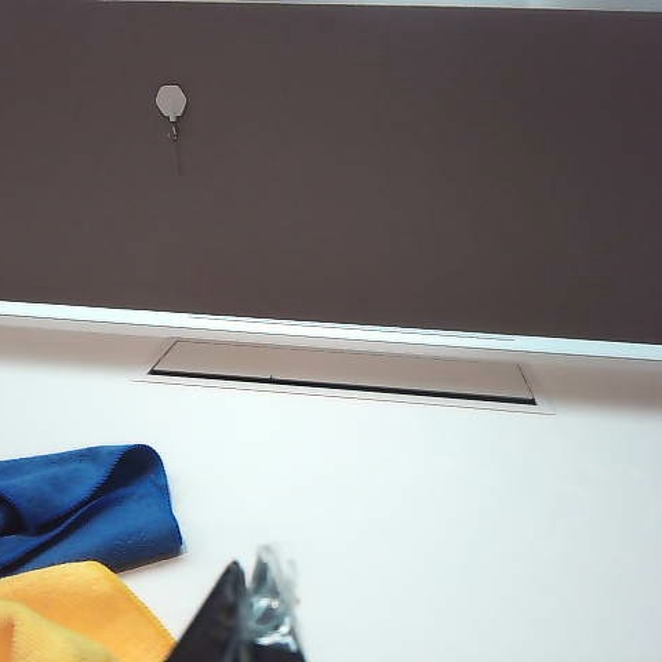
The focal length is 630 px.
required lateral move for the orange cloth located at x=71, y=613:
Left.
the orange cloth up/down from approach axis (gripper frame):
Down by 7.7 in.
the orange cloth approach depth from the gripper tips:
4.9 in.
